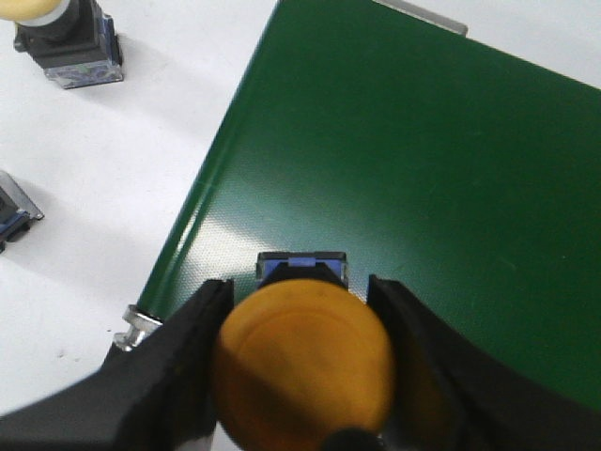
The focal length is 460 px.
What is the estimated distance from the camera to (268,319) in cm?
9.3

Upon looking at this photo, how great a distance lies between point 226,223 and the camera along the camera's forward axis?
17.4 cm

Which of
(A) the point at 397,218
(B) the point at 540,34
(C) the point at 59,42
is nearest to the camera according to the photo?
(A) the point at 397,218

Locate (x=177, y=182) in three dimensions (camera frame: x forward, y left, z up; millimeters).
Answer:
(248, 67, 12)

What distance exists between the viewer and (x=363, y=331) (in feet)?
0.307

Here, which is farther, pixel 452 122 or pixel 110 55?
pixel 110 55

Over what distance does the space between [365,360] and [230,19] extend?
0.229 m

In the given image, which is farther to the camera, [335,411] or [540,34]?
[540,34]

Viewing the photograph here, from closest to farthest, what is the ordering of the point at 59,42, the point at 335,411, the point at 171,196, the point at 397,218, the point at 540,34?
the point at 335,411 < the point at 397,218 < the point at 59,42 < the point at 171,196 < the point at 540,34

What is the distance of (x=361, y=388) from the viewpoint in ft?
0.292

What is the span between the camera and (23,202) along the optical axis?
230 millimetres

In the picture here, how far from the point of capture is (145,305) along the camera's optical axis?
0.170 metres

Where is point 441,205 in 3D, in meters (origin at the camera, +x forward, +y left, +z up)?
(0.179, -0.054, 0.000)

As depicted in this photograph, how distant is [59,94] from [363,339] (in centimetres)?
23.4

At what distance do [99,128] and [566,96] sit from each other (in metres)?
0.226

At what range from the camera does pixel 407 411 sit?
0.093 meters

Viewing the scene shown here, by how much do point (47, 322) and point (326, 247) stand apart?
15.4cm

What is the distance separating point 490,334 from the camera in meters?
0.171

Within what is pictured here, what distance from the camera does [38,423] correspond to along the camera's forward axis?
0.199 ft

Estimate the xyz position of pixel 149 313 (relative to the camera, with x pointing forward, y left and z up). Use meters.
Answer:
(0.169, 0.055, -0.040)

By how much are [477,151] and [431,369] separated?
12.3cm

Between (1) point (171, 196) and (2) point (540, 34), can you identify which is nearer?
(1) point (171, 196)

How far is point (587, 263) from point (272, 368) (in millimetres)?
144
